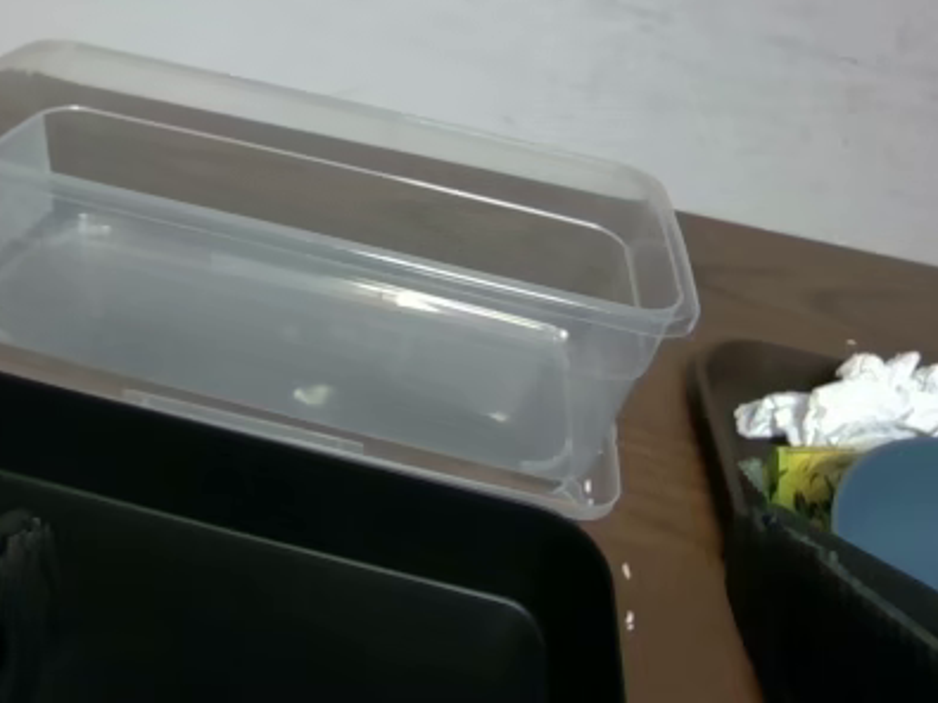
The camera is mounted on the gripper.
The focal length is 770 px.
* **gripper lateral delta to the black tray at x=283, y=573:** 3.7 centimeters to the left.
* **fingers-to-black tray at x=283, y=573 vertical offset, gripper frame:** 14.5 centimeters down.
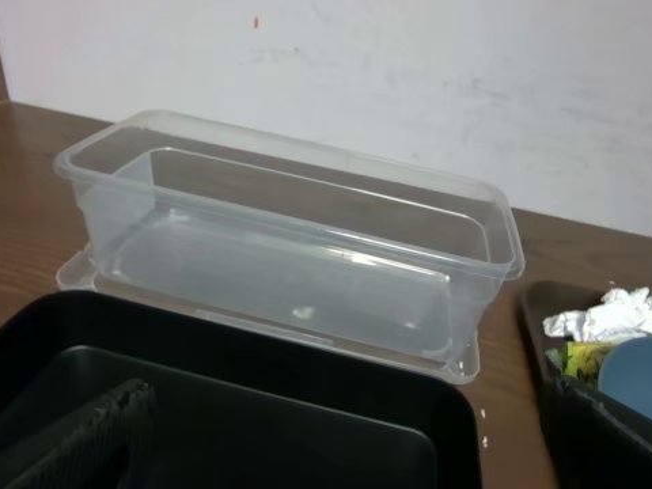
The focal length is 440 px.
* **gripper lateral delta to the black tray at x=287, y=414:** 3.7 centimeters to the left.
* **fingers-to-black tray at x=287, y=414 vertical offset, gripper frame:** 14.6 centimeters down.
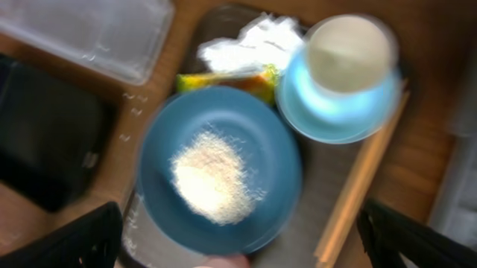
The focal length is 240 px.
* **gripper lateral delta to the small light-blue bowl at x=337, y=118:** 12.5 centimeters to the right.
